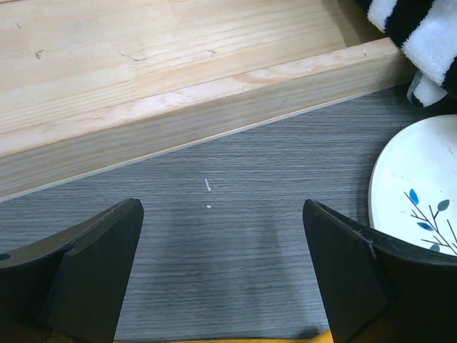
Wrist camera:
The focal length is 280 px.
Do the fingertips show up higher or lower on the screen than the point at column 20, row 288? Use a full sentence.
The fingertips are higher in the photo.
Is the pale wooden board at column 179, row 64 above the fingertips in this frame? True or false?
True.
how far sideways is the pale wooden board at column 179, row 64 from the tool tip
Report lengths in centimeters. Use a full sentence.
Lining my fingers up with the pale wooden board at column 179, row 64 takes a sideways move of 4.2 centimetres left.
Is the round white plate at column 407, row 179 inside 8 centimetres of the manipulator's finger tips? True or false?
false
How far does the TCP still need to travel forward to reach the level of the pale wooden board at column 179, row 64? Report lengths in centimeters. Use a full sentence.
Moving straight along its axis, the tool tip reaches the level of the pale wooden board at column 179, row 64 after 16.4 centimetres.
